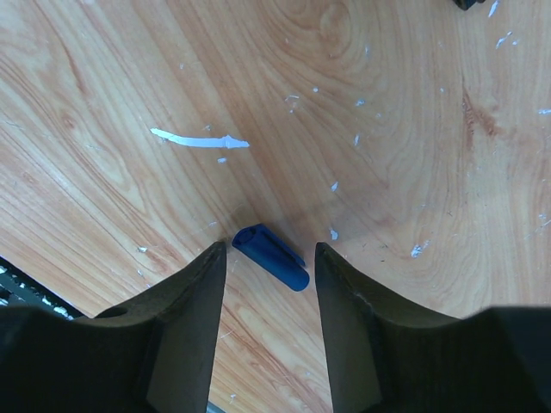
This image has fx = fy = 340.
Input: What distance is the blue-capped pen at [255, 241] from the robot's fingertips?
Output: ~0.4 inches
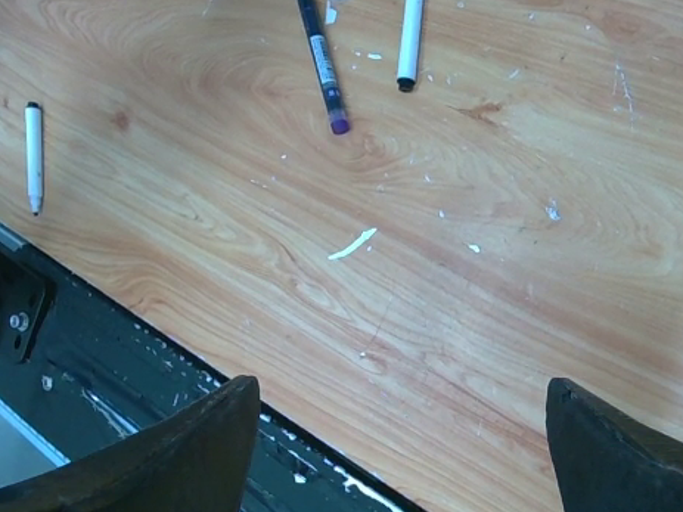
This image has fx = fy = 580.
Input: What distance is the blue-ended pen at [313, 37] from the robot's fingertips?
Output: ~10.1 inches
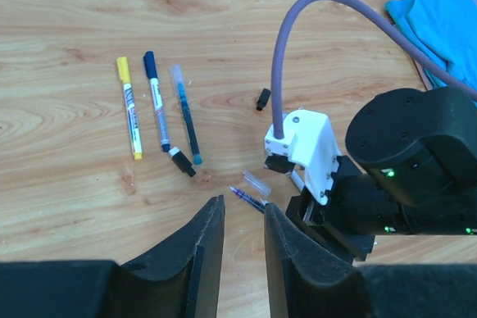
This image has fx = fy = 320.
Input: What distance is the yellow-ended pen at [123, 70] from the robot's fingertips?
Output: ~12.9 inches
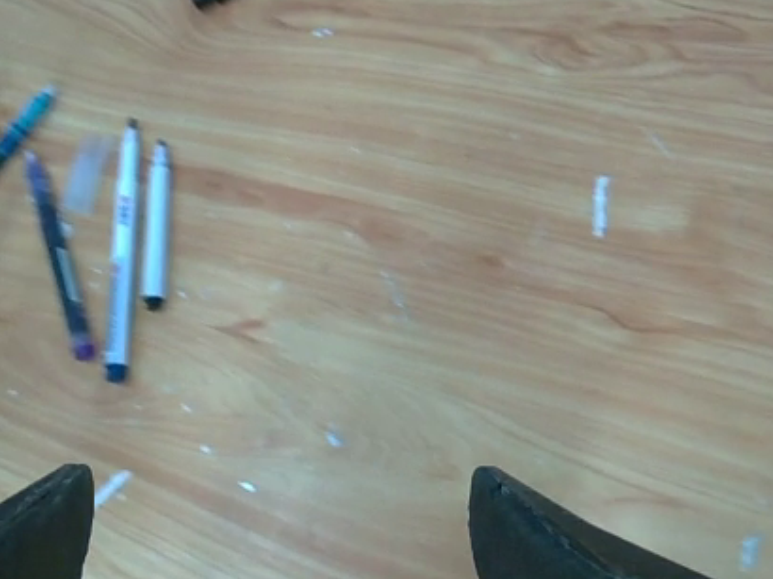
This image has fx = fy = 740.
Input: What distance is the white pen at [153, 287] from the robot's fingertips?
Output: ~8.3 inches
